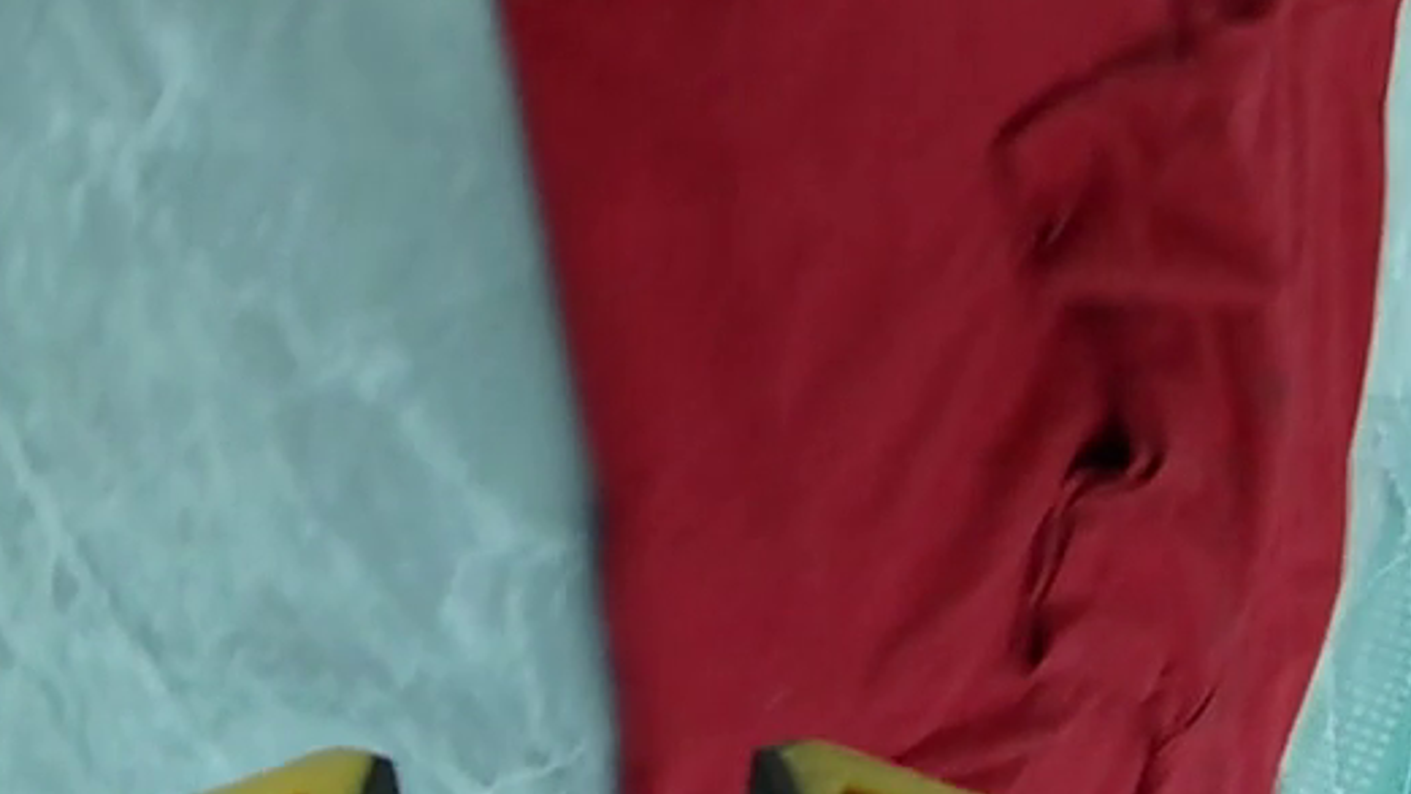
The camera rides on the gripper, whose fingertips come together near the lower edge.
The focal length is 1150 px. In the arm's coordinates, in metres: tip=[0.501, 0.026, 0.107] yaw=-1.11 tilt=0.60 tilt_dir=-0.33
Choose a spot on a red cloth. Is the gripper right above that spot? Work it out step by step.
Red cloth: at (960, 177)
Spot straight below the gripper: (324, 492)
Error right in the image ≈ 0.134 m
Error up in the image ≈ 0.049 m
Image right, in the arm's axes = (cos(yaw), sin(yaw)) = (cos(-1.11), sin(-1.11)) = (0.445, -0.896)
Image up, in the arm's axes = (-sin(yaw), cos(yaw)) = (0.896, 0.445)
Move = error right × image right + error up × image up = 0.134 × (0.445, -0.896) + 0.049 × (0.896, 0.445) = (0.104, -0.098) m
Goal = tip + move = (0.501, 0.026) + (0.104, -0.098) = (0.605, -0.072) m
Distance to move = √(0.104² + (-0.098)²) = 0.143 m
Lined up (within 0.02 m)? 0.143 ≥ 0.02, so no
